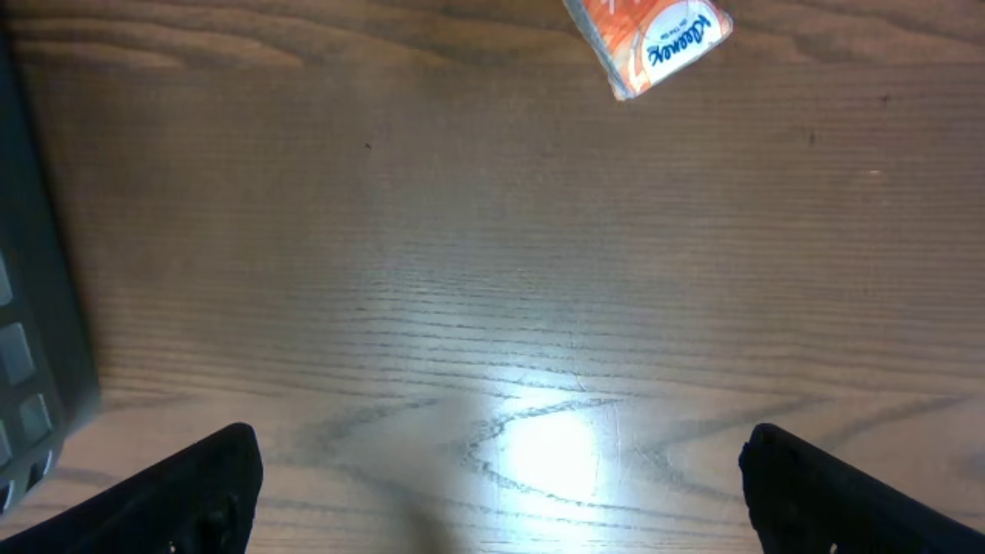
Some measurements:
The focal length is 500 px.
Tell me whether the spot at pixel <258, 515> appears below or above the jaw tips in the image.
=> Below.
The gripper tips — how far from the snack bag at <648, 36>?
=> 192 millimetres.
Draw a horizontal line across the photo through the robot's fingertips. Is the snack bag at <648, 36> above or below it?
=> Above.
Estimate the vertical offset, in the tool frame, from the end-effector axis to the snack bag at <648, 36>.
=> 72 millimetres up.
